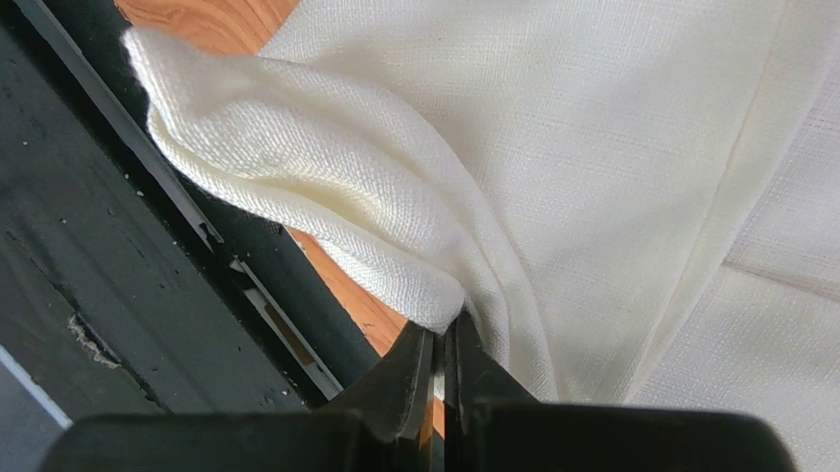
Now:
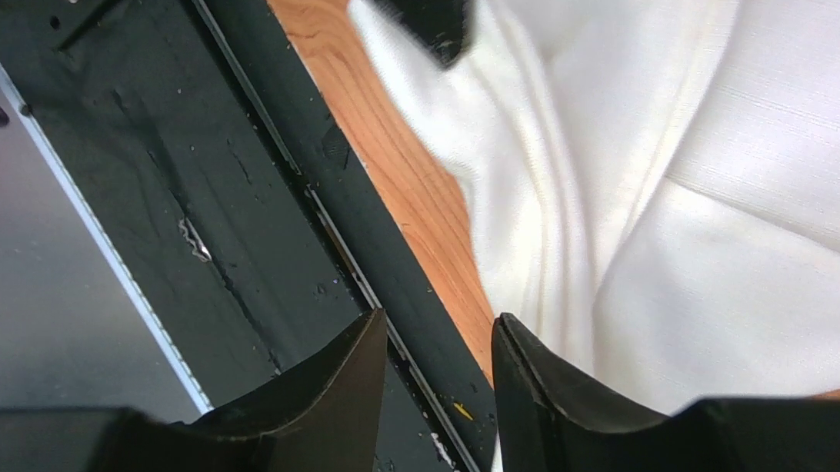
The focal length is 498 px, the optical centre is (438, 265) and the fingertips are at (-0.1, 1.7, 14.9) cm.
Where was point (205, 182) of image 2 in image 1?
[92, 265]
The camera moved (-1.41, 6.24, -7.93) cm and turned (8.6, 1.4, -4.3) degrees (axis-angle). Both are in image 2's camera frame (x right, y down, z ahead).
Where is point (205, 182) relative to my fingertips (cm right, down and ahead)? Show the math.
In image 1: (92, 265)
Lens distortion: small
Corrected for the turn = (92, 265) rotated by (-8.6, -1.4, 4.3) degrees = (69, 314)
Shift in x = 69 - 205 = -136 px
Pixels from centre = 69 - 438 = -369 px
Depth = (focal length × move right - pixels from centre × move ahead) / shift = (498 × (-1.41) - (-369) × (-7.93)) / (-136) = (-702.18 - 2926.17) / (-136) = -3628.35 / (-136) = 26.7 cm
Right of the camera = (x - centre x) × depth / focal length = (205 - 438) × 26.7 / 498 = -12.5 cm
Down from the camera = (y - centre y) × depth / focal length = (182 - 265) × 26.7 / 498 = -4.5 cm
From the fingertips = (right, down, depth) - fingertips = (-12.5, -4.5, 26.7) - (-0.1, 1.7, 14.9) = (-12.4, -6.2, 11.8) cm
Would the fingertips close on that exact spot? no
